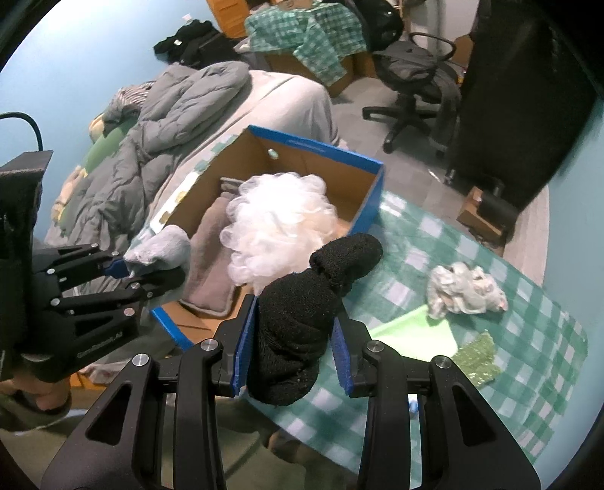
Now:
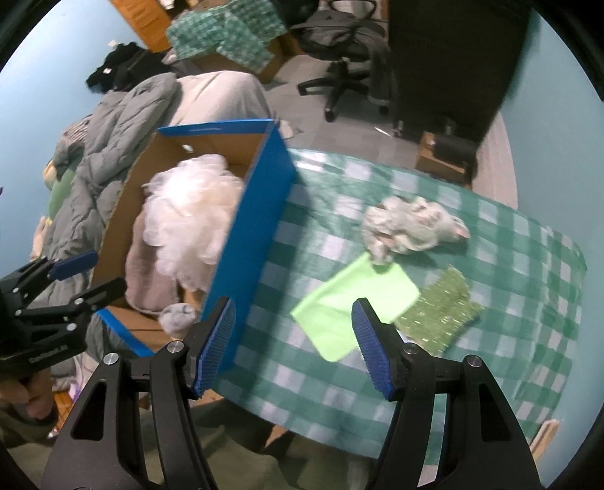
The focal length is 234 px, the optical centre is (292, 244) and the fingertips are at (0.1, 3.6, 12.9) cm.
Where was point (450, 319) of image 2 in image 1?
[475, 376]
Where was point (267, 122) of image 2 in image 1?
[379, 165]
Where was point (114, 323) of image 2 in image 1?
[163, 316]
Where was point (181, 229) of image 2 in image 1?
[280, 247]
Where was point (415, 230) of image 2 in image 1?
[471, 296]
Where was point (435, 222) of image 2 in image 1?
[486, 293]
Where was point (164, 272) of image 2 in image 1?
[235, 278]
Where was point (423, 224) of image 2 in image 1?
[478, 293]
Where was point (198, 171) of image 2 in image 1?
[304, 192]
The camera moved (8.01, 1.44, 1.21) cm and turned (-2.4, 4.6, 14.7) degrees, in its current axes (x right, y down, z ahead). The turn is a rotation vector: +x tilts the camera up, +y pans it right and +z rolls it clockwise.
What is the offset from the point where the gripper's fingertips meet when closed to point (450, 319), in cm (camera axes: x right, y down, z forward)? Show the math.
Match in image 1: (475, 376)
Lens distortion: too large to triangulate
Estimated depth ~ 20.5 cm
Right of the camera ~ 17.5 cm
Down from the camera ~ 8.4 cm
From the fingertips = (right, down, depth) - fingertips = (17.5, 8.4, 20.5) - (0.1, 3.6, 12.9) = (17.4, 4.8, 7.6) cm
Would closing now pinch that exact spot? no
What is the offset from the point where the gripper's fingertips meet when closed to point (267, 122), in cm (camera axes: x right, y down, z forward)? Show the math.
Match in image 1: (379, 165)
Lens distortion: too large to triangulate
Estimated depth ~ 24.1 cm
Right of the camera ~ -2.8 cm
Down from the camera ~ -14.0 cm
From the fingertips = (right, down, depth) - fingertips = (-2.8, -14.0, 24.1) - (0.1, 3.6, 12.9) = (-2.9, -17.6, 11.2) cm
Would closing now pinch that exact spot? no
